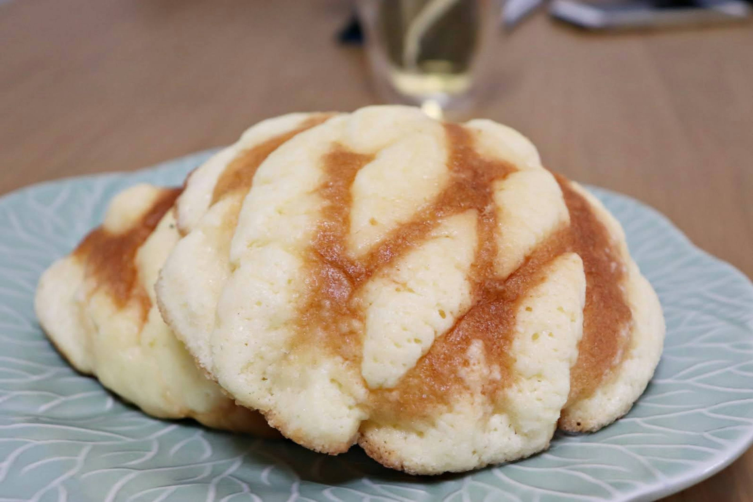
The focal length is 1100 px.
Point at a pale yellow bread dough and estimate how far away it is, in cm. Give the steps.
Position in the image: (129, 334)
Edge pixels: (77, 255), (213, 426)
Apparent size = √((213 − 77)² + (426 − 255)²) = 218 px
Physical size ≈ 5.0 cm
Distance from the camera = focal length × physical size / apparent size = 1100 × 5.0 / 218 = 25.2 cm
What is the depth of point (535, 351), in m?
0.221
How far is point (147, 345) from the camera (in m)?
0.247
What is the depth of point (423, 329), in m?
0.218
